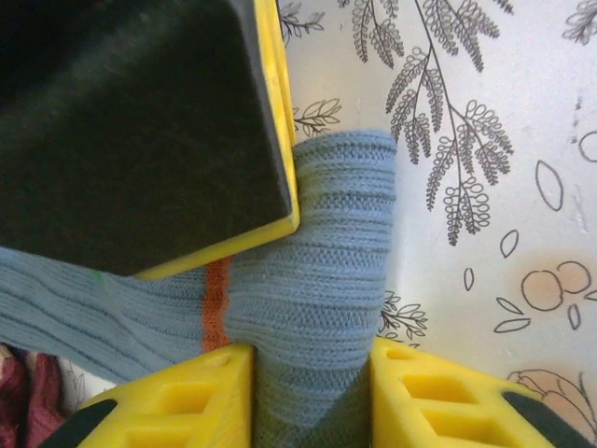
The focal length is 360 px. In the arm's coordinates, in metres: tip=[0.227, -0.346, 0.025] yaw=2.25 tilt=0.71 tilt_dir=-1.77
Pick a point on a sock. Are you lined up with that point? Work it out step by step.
Sock: pixel (44, 417)
Going straight down, the gripper lands at: (308, 357)
Offset right in the picture ≈ -0.111 m
Offset up in the picture ≈ -0.034 m
Picture right, in the arm's axes = (cos(yaw), sin(yaw)) = (cos(2.25), sin(2.25)) = (-0.628, 0.778)
Picture up, in the arm's axes = (-sin(yaw), cos(yaw)) = (-0.778, -0.628)
Move = offset right × picture right + offset up × picture up = -0.111 × (-0.628, 0.778) + (-0.034) × (-0.778, -0.628) = (0.096, -0.065) m
New position = tip + move = (0.227, -0.346) + (0.096, -0.065) = (0.323, -0.411) m
Length of the move = √(0.096² + (-0.065)²) = 0.116 m
Lined up (within 0.02 m)? 0.116 ≥ 0.02, so no
